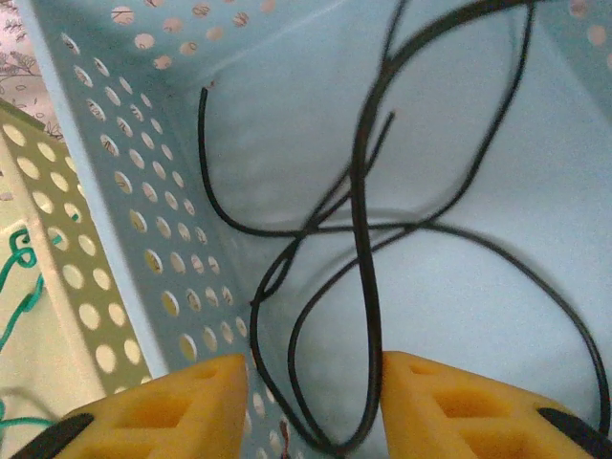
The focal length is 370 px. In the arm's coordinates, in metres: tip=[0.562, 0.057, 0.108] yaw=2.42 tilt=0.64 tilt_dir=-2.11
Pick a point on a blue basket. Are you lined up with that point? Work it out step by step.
Blue basket: at (116, 191)
Where the gripper would land if lowered straight down: (335, 339)
Gap right in the picture ≈ -0.065 m
Gap up in the picture ≈ 0.053 m
Picture right, in the arm's axes = (cos(yaw), sin(yaw)) = (cos(2.42), sin(2.42)) = (-0.751, 0.661)
Picture up, in the arm's axes = (-sin(yaw), cos(yaw)) = (-0.661, -0.751)
Move = gap right · picture right + gap up · picture up = -0.065 · (-0.751, 0.661) + 0.053 · (-0.661, -0.751) = (0.014, -0.083) m
Goal = tip + move = (0.562, 0.057) + (0.014, -0.083) = (0.576, -0.026) m
Distance to move = √(0.014² + (-0.083)²) = 0.084 m
Lined up (within 0.02 m)? 0.084 ≥ 0.02, so no
